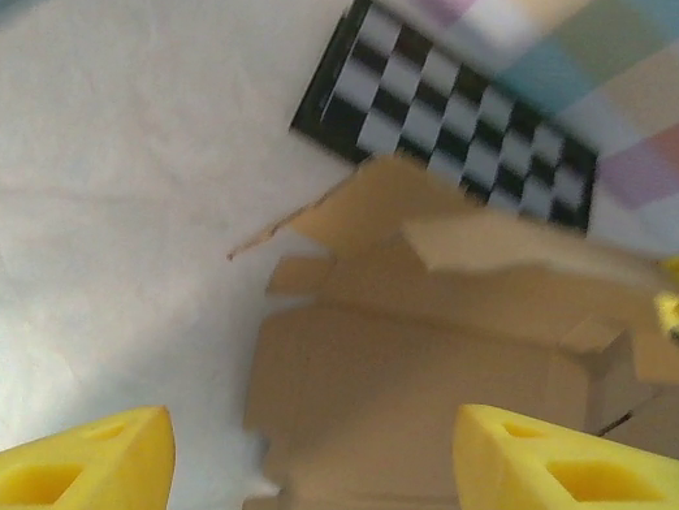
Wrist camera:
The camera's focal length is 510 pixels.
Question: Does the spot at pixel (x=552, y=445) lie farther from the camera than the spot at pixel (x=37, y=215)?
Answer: nope

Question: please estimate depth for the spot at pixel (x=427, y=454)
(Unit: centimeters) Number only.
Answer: 47.9

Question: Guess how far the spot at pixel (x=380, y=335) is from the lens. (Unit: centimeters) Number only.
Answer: 46.2

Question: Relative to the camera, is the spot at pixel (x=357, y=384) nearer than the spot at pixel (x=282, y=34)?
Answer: yep

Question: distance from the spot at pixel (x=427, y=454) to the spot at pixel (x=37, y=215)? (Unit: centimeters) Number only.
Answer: 39.4

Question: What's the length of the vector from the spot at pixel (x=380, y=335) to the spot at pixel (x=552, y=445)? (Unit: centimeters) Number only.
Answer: 38.9

